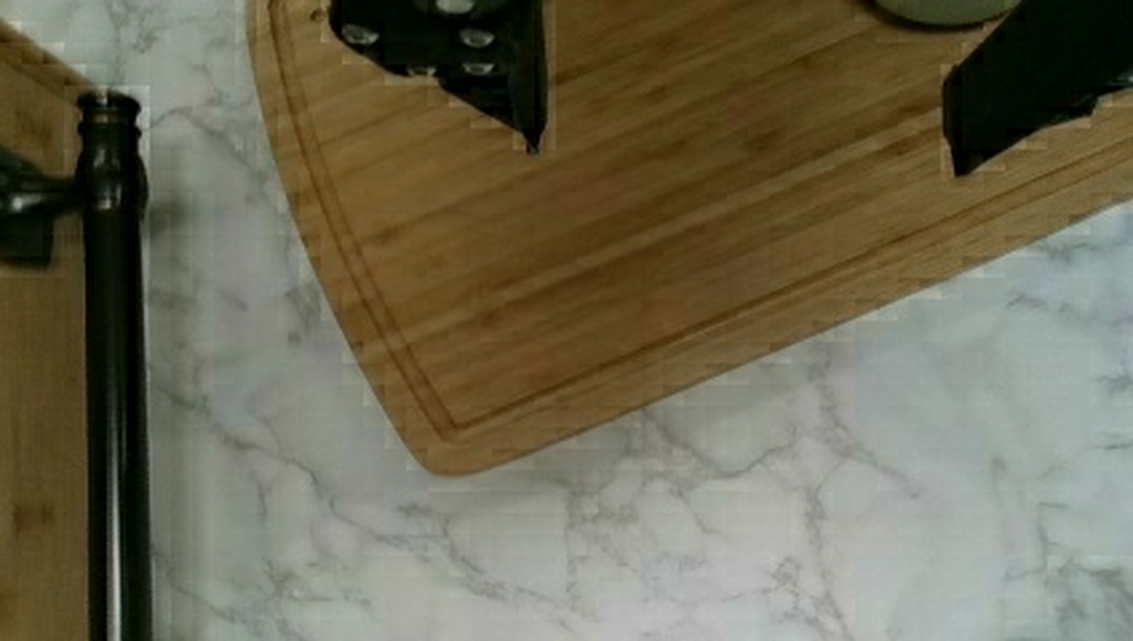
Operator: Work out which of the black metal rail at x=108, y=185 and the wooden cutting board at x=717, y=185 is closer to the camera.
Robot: black metal rail
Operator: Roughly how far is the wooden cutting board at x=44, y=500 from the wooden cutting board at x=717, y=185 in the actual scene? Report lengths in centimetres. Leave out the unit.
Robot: 33.0
